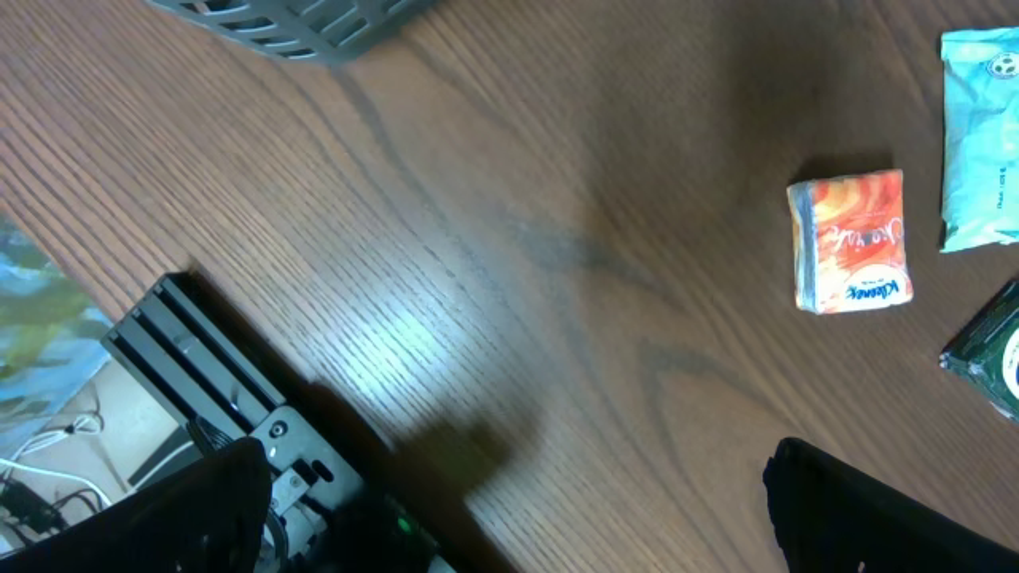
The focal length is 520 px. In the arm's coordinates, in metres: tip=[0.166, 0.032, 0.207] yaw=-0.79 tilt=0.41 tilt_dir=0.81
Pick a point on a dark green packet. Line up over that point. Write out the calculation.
Dark green packet: at (981, 350)
Going straight down, the gripper lands at: (516, 324)
Offset right in the image: about 0.260 m
Offset up in the image: about -0.010 m
Image right, in the arm's axes = (cos(yaw), sin(yaw)) = (cos(-0.79), sin(-0.79)) = (0.704, -0.710)
Image up, in the arm's axes = (-sin(yaw), cos(yaw)) = (0.710, 0.704)
Move = offset right * image right + offset up * image up = 0.260 * (0.704, -0.710) + (-0.010) * (0.710, 0.704) = (0.176, -0.192) m
Target = tip + move = (0.166, 0.032) + (0.176, -0.192) = (0.342, -0.160) m
Distance to move = sqrt(0.176^2 + (-0.192)^2) = 0.260 m
Lined up before the move (within 0.02 m)? 0.260 >= 0.02, so no
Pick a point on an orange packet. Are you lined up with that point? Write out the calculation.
Orange packet: at (847, 209)
Going straight down, the gripper lands at: (516, 324)
Offset right in the image: about 0.173 m
Offset up in the image: about 0.067 m
Image right, in the arm's axes = (cos(yaw), sin(yaw)) = (cos(-0.79), sin(-0.79)) = (0.704, -0.710)
Image up, in the arm's axes = (-sin(yaw), cos(yaw)) = (0.710, 0.704)
Move = offset right * image right + offset up * image up = 0.173 * (0.704, -0.710) + 0.067 * (0.710, 0.704) = (0.169, -0.076) m
Target = tip + move = (0.166, 0.032) + (0.169, -0.076) = (0.335, -0.044) m
Distance to move = sqrt(0.169^2 + (-0.076)^2) = 0.185 m
Lined up (within 0.02 m)? 0.185 >= 0.02, so no
